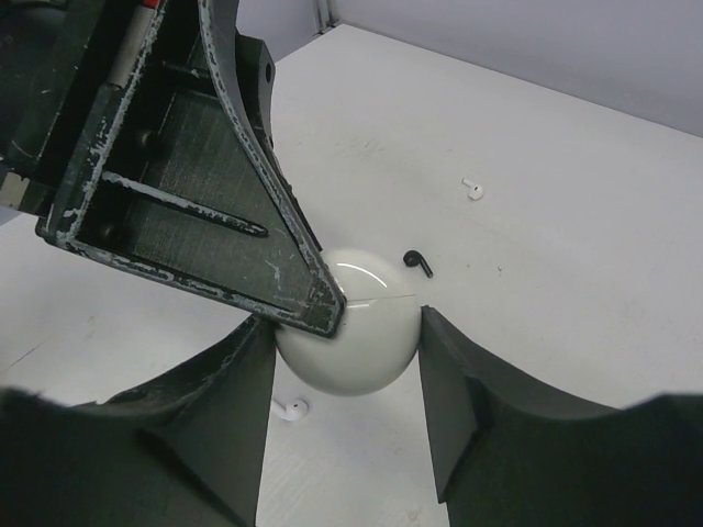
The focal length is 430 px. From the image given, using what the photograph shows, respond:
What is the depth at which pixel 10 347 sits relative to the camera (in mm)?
396

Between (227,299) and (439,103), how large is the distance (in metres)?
0.512

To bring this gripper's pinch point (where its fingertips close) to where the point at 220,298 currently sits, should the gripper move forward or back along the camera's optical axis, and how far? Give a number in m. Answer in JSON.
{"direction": "back", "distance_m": 0.024}

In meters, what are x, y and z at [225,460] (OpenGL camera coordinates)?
(-0.026, -0.039, -0.086)

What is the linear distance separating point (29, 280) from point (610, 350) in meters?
0.557

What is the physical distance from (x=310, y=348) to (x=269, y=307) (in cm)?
1.9

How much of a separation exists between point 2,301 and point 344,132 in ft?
1.373

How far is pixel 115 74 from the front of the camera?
12.5cm

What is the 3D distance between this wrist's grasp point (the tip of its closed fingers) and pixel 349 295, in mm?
18

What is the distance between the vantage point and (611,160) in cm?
46.1

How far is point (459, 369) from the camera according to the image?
9.4cm

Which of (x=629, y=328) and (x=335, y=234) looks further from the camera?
(x=335, y=234)

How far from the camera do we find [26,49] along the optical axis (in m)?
0.132

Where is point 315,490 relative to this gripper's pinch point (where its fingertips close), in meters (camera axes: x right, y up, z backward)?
(-0.025, -0.138, -0.146)

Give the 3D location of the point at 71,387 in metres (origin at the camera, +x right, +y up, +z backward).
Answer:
(-0.243, -0.104, -0.365)

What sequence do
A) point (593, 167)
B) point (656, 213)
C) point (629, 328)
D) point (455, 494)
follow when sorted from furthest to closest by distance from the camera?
point (593, 167), point (656, 213), point (629, 328), point (455, 494)

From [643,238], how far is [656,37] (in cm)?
24.1

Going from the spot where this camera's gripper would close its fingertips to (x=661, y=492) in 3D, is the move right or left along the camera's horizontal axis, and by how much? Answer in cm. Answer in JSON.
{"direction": "right", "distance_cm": 3.0}

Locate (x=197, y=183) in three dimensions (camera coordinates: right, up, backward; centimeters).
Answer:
(-4.7, 2.5, -12.9)

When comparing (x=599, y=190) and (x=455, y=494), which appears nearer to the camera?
(x=455, y=494)

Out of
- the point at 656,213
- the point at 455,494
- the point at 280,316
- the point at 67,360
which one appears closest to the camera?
the point at 455,494

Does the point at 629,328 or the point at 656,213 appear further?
the point at 656,213

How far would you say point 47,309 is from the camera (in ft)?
1.377

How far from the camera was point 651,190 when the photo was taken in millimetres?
429

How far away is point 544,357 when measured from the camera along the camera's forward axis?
0.336 m

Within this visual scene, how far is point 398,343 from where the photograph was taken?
0.134m

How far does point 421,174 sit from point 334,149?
115mm
